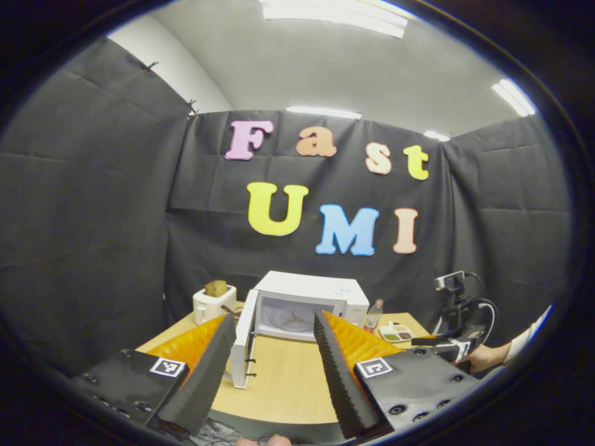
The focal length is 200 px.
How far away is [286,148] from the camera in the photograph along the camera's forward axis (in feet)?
3.984

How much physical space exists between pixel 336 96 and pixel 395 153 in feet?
6.453

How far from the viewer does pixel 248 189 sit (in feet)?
3.797

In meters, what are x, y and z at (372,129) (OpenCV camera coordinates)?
(0.578, -0.782, 1.249)

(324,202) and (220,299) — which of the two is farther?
(324,202)

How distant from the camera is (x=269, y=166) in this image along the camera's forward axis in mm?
1195

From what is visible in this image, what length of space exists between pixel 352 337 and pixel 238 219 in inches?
43.59

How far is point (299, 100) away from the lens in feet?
8.498

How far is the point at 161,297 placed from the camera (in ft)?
3.047

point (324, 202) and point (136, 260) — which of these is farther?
point (324, 202)

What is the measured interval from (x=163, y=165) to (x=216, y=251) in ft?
2.311

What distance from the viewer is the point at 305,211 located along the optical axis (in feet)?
3.870

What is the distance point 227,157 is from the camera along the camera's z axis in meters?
1.195

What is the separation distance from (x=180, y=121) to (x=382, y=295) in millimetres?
1943

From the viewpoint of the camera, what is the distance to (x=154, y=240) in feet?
3.021

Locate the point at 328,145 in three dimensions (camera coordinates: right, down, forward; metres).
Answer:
(0.215, -0.587, 1.221)
